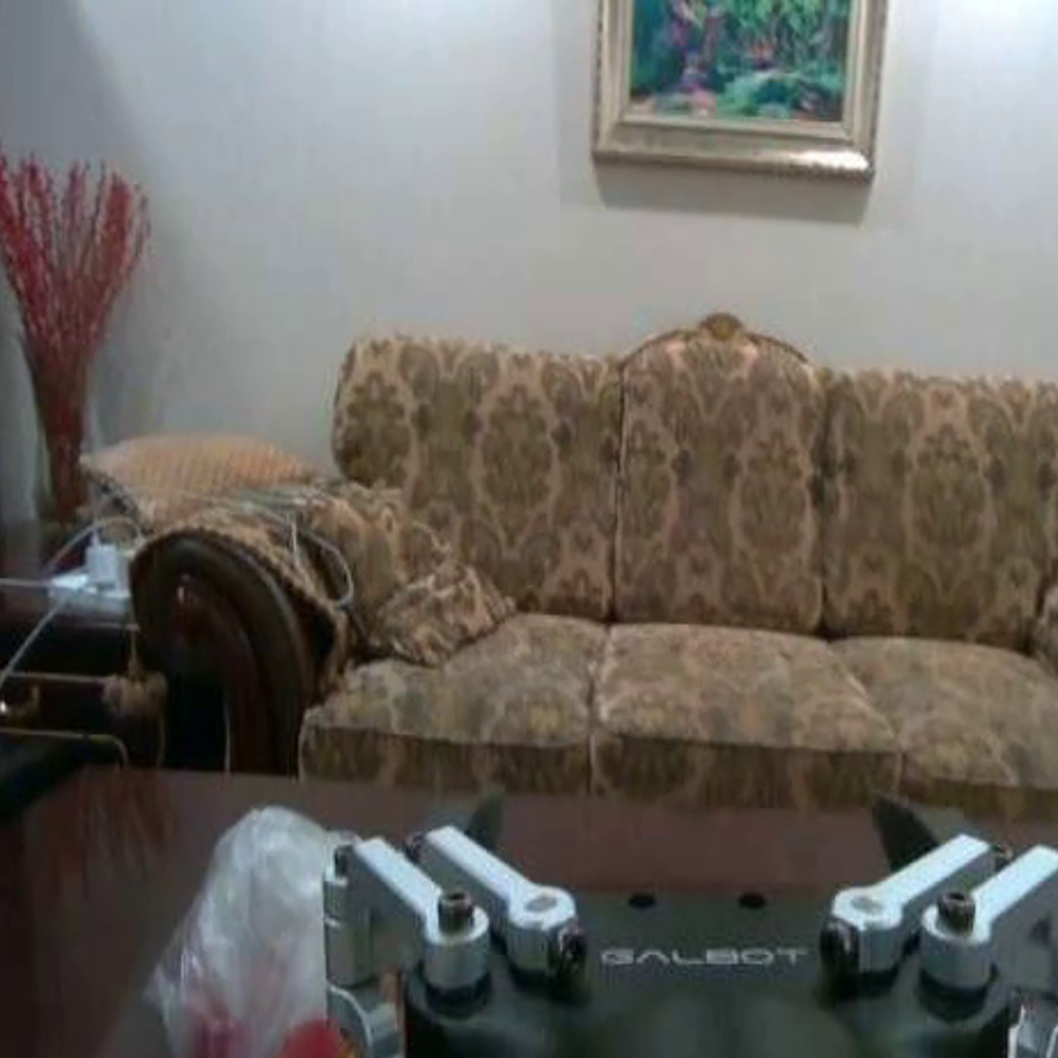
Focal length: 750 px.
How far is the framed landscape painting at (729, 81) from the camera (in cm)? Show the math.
Physical span ≈ 76.2 cm
Edges: (598, 75), (878, 89)
Span in the image = √((878 - 598)² + (89 - 75)²) = 280 px
Depth = focal length · physical span / span in the image = 750 · 76.2 / 280 = 204.1 cm
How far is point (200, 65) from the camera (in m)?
2.048
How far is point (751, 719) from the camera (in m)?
1.326
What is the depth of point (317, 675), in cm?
139.0
